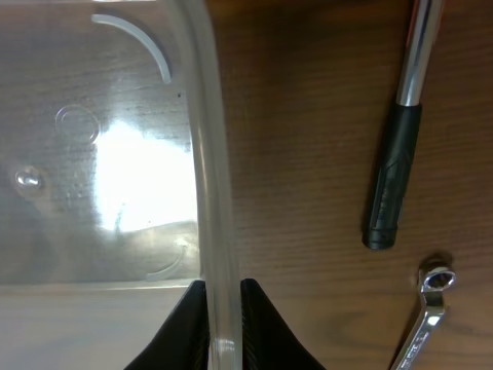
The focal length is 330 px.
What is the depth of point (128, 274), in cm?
20.0
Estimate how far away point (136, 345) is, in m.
0.235
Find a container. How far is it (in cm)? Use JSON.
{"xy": [63, 226], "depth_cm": 18.3}
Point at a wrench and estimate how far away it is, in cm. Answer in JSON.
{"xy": [438, 276], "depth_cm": 20.1}
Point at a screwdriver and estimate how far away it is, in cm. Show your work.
Pixel: (401, 133)
Edges: (387, 120), (418, 127)
Size in pixels = √((418 − 387)² + (127 − 120)²) = 32 px
True size ≈ 1.3 cm
Depth = focal length × true size / size in pixels = 330 × 1.3 / 32 = 13.4 cm
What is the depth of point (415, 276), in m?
0.207
